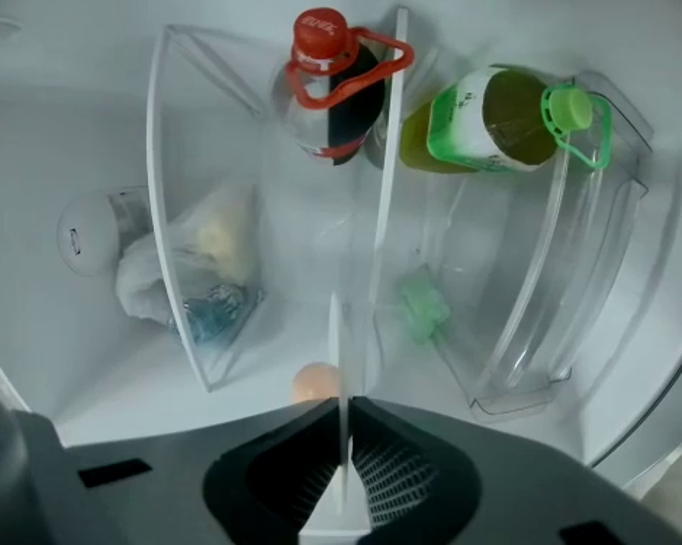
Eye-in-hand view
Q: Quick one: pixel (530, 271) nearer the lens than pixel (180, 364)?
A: yes
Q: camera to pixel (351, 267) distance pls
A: about 47.0 centimeters
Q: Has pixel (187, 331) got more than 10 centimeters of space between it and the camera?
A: yes
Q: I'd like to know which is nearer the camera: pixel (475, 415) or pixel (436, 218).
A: pixel (475, 415)
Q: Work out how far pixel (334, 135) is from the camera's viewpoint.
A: about 17.5 centimeters
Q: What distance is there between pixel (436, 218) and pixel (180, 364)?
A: about 53.2 centimeters
